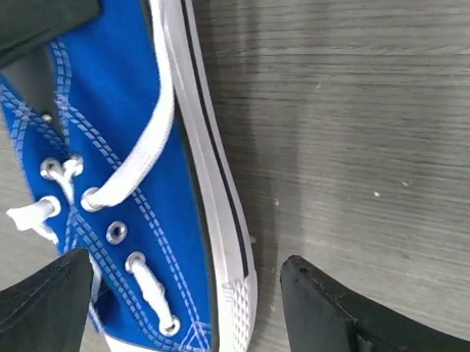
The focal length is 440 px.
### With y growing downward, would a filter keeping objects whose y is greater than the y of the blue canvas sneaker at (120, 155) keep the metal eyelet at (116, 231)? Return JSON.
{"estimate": "yes"}

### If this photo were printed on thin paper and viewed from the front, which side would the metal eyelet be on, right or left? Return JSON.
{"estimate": "left"}

